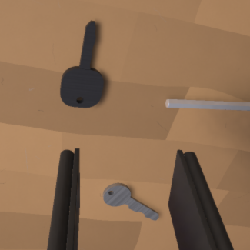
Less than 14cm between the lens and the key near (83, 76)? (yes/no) No.
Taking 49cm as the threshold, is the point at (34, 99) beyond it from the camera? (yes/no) No.
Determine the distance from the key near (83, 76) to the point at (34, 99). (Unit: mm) About 30mm.
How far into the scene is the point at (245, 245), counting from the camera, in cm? Its depth is about 31.0cm.
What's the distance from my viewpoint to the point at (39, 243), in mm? Its depth is about 258mm.
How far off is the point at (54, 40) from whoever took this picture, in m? 0.184m from the camera.
